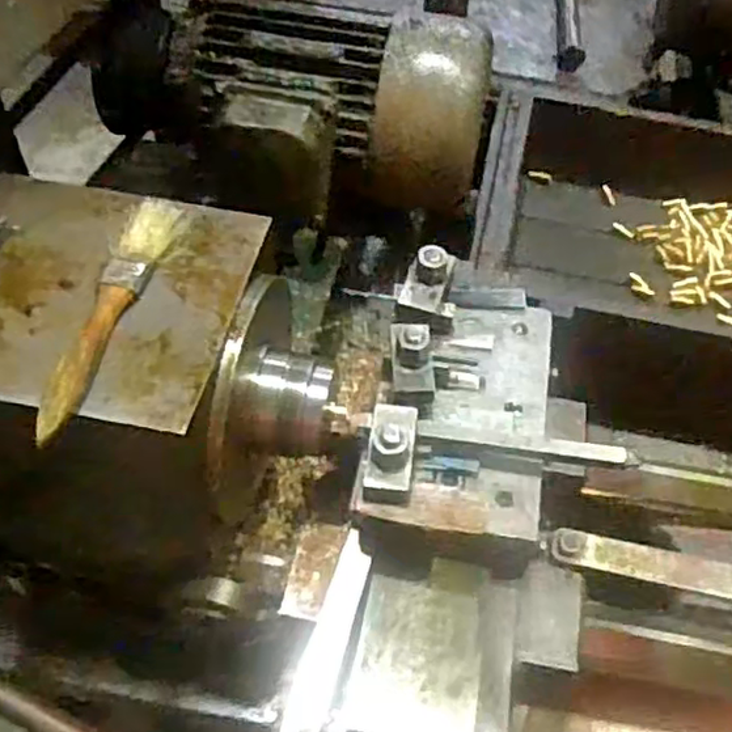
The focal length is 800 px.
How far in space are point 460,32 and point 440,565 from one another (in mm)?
433

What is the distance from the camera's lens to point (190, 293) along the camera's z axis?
1.429 ft

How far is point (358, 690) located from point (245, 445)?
0.149 m

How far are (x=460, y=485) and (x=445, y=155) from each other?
30.1 centimetres

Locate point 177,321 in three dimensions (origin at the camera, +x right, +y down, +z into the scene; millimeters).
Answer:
(-98, -24, 423)

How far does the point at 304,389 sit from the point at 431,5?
637mm

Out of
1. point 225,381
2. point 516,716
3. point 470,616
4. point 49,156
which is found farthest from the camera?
point 49,156

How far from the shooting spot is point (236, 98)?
630mm

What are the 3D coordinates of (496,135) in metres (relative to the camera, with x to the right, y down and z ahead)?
(0.130, -0.229, 0.780)

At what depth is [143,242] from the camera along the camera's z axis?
17.56 inches

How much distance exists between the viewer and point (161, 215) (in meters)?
0.457

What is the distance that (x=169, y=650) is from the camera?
620 mm

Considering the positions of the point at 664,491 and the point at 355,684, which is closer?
the point at 355,684

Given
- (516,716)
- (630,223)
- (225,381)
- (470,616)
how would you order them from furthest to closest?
(630,223), (516,716), (470,616), (225,381)

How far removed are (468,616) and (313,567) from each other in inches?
3.94

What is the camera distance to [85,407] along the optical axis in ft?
1.266

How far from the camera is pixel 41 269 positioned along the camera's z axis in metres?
0.442

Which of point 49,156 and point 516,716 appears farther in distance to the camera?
point 49,156

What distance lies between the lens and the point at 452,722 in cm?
44.5

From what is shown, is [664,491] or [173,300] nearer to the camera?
[173,300]

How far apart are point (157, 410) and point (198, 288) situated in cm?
8.0

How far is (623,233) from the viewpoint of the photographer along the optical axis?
84.1 cm

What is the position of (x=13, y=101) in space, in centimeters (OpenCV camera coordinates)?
(-28.2, -21.3, 64.5)
